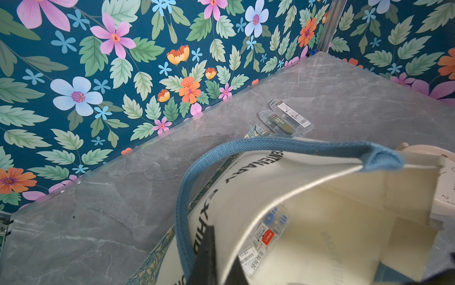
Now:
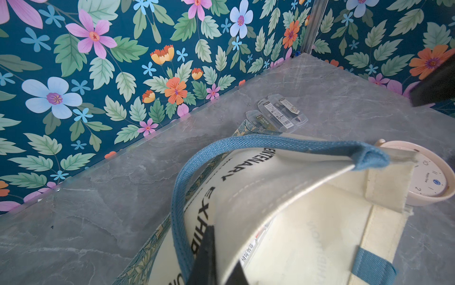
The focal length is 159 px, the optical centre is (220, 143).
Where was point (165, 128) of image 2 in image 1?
[179, 126]
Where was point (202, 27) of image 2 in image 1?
[217, 27]
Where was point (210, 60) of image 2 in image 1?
[223, 60]
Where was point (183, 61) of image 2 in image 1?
[198, 61]
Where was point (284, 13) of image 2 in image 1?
[301, 11]
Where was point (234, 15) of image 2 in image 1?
[250, 14]
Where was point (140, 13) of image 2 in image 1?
[158, 15]
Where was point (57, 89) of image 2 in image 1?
[81, 88]
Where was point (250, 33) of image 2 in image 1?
[265, 32]
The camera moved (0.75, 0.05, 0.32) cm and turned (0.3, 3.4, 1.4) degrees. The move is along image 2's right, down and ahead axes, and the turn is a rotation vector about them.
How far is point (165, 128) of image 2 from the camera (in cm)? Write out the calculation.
Match in image 1: (179, 126)
Lens distortion: small
Corrected for the turn = (179, 126) rotated by (-0.3, -3.4, -1.4) degrees = (168, 128)
Disparity in x = 168 - 165 = 3 px, too small to triangulate
Depth ≈ 51.3 cm
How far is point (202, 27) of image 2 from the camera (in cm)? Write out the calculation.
Match in image 1: (217, 27)
Lens distortion: small, but non-square pixels can throw off triangulation
Depth ≈ 41.4 cm
